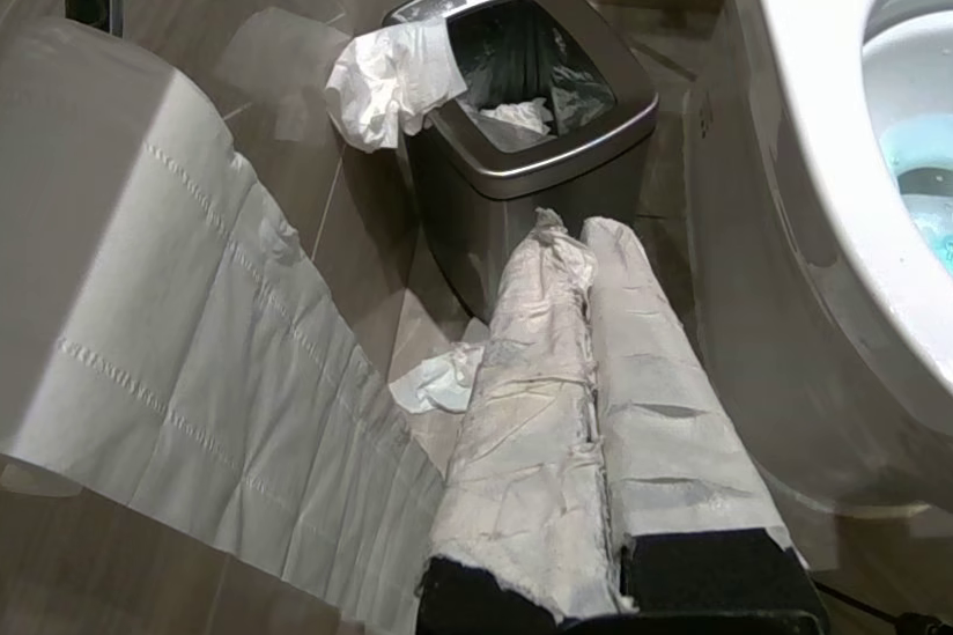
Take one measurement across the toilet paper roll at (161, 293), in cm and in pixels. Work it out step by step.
True size: about 10.0 cm
Opposite edges: (93, 489), (222, 120)
Apparent size = sqrt((222 - 93)^2 + (489 - 120)^2) = 391 px
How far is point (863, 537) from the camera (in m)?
0.736
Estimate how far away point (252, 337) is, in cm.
24.0
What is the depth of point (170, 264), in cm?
19.1
